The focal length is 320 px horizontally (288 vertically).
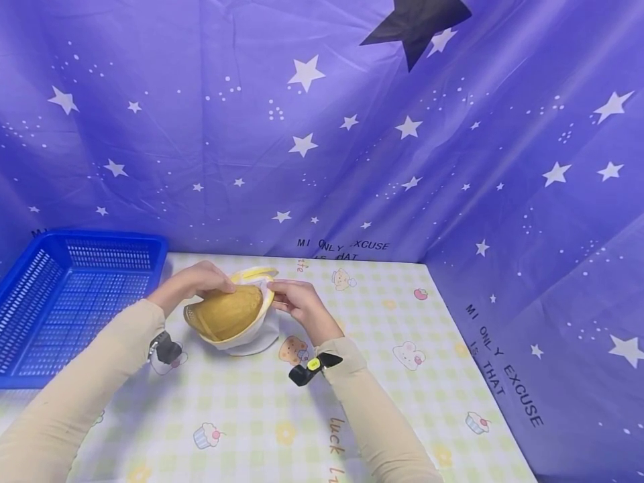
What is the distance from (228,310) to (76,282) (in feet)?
1.262

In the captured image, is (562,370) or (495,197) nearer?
(562,370)

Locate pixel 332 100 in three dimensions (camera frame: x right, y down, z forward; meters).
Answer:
(0.016, -0.247, 0.503)

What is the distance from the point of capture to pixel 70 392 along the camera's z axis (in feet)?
1.036

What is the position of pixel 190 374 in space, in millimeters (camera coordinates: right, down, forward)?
(-248, 281, 574)

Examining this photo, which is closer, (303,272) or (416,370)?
(416,370)

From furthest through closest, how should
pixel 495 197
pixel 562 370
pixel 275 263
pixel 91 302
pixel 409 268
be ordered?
pixel 409 268, pixel 275 263, pixel 495 197, pixel 91 302, pixel 562 370

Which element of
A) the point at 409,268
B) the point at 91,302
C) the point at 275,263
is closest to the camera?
the point at 91,302

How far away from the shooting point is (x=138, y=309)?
15.49 inches

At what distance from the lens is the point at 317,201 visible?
2.352 feet

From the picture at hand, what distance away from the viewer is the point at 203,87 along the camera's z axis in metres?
0.455

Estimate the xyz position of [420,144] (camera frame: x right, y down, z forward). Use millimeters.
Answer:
(188, -209, 640)

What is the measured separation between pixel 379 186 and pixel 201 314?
0.476 metres

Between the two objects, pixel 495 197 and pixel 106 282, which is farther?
pixel 495 197

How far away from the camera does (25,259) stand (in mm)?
532

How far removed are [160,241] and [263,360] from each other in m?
0.355

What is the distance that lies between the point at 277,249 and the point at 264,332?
0.869ft

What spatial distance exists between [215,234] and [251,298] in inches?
9.06

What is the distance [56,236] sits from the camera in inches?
23.63

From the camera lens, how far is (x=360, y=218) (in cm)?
77.9

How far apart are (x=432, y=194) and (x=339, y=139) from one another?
0.303 metres

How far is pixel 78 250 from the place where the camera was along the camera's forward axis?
25.13 inches

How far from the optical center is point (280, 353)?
650 mm
